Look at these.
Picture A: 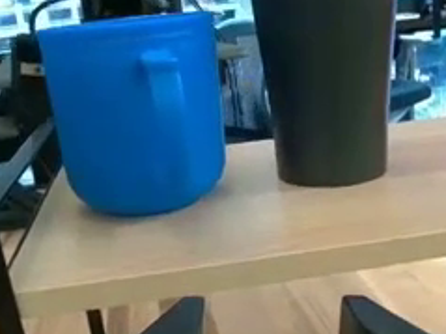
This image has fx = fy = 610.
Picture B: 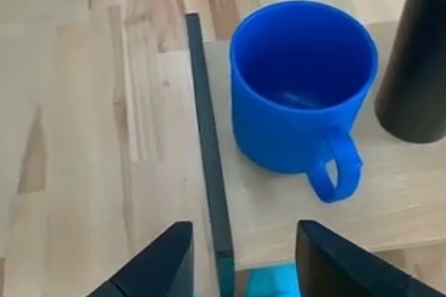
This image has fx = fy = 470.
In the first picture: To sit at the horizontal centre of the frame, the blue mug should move right.
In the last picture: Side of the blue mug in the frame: right.
